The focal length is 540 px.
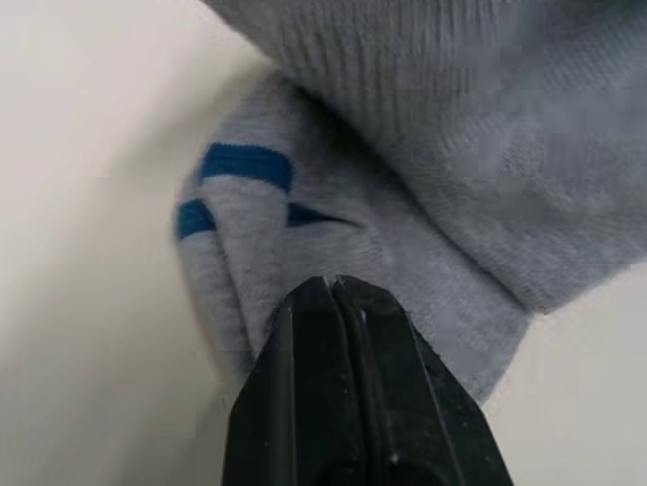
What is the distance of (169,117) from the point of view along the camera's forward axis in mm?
136

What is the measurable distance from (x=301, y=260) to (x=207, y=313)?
2.1cm

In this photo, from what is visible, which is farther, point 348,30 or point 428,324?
point 428,324

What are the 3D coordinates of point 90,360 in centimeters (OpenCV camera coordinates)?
(-4.6, 2.3, 10.3)

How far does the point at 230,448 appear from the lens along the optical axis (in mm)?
63

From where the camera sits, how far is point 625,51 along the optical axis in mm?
115

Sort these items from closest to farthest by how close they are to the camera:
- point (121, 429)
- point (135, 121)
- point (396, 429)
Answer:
point (396, 429) → point (121, 429) → point (135, 121)

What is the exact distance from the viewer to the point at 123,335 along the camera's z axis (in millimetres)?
105

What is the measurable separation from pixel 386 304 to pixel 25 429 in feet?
0.233

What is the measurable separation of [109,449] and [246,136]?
0.209 ft

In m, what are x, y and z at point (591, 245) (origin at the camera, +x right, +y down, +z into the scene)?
(0.055, 0.001, 0.114)

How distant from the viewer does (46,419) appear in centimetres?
9.7

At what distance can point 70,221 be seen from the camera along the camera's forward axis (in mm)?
117

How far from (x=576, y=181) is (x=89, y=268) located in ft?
0.336

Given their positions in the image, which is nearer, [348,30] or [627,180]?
[348,30]

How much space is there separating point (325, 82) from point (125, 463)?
7.7cm

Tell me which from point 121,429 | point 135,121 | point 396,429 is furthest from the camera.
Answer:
point 135,121

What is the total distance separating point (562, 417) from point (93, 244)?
107 millimetres

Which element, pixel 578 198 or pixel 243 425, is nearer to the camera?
pixel 243 425

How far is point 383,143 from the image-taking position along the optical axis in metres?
0.108

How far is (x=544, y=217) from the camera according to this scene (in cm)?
11.1

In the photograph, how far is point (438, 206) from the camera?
0.111 metres

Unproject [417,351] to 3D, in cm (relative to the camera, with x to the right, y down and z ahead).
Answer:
(1.2, 1.4, 7.2)
